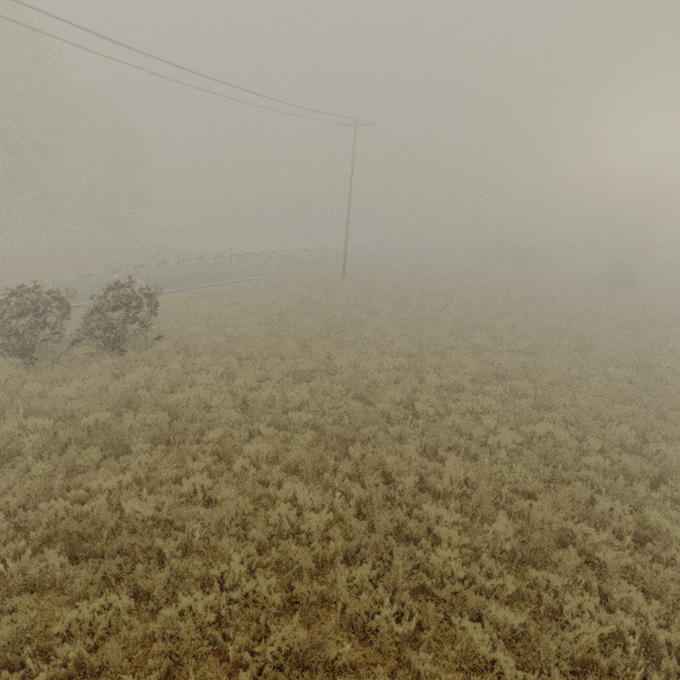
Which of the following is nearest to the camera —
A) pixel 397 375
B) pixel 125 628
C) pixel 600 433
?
pixel 125 628

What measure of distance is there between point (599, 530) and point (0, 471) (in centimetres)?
1188

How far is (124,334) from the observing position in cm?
1539

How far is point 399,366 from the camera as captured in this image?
626 inches

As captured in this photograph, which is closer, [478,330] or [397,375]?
[397,375]

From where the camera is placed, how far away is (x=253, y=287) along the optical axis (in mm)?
27745

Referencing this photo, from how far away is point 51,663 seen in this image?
5160 mm

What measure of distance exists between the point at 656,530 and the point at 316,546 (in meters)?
6.23

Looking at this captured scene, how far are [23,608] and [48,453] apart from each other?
4388 mm

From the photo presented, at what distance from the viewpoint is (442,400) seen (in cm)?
1342

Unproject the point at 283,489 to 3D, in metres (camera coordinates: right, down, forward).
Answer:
(-1.11, 2.89, 8.35)

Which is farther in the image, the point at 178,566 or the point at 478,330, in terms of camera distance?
the point at 478,330

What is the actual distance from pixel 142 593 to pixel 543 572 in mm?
5985

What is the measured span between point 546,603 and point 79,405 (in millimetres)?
11181

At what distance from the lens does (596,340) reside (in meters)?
20.3

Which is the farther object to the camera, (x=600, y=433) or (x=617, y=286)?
(x=617, y=286)

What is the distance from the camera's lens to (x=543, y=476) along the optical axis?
31.9ft

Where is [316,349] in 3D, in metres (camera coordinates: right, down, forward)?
(-0.92, 0.31, 15.93)

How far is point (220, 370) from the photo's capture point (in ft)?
44.9

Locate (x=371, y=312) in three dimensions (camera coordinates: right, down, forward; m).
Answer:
(1.71, -1.59, 23.31)

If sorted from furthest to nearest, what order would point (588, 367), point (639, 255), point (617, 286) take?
point (639, 255) → point (617, 286) → point (588, 367)

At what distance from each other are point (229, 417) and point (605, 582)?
8384mm
